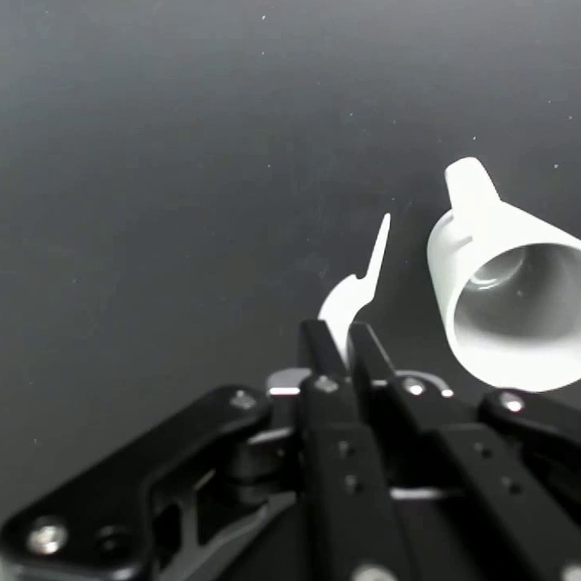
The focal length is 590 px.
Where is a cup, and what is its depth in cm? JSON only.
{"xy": [520, 339], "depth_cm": 34.7}
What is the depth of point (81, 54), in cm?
41.6
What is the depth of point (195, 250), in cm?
45.6
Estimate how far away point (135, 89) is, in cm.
41.9
